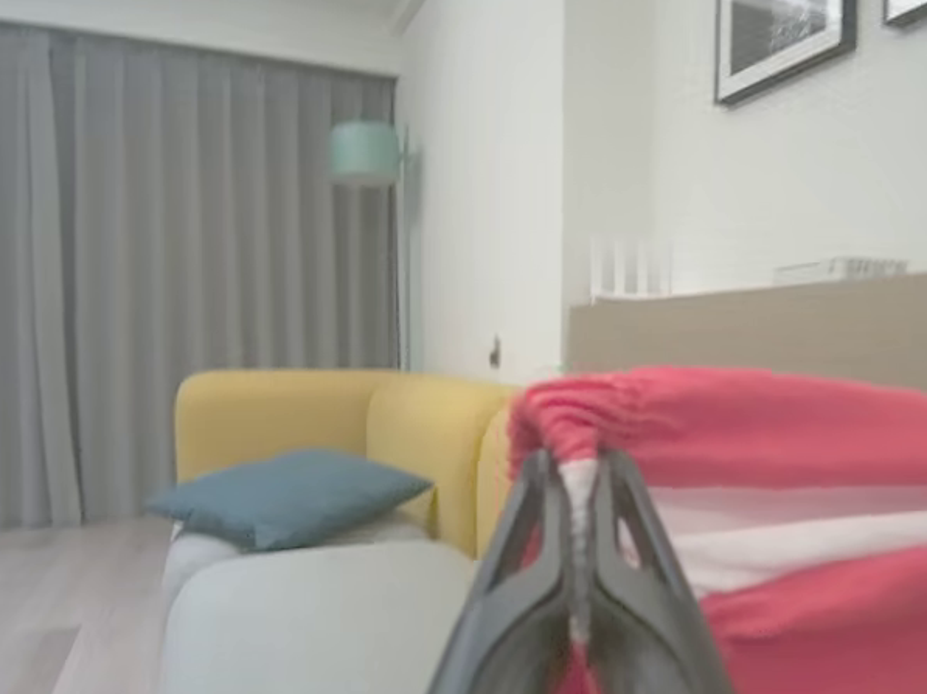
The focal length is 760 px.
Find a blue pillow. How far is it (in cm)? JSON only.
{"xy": [272, 503], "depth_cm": 162.9}
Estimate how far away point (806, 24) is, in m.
1.493
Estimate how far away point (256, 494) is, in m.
1.665
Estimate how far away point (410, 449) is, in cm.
214.5
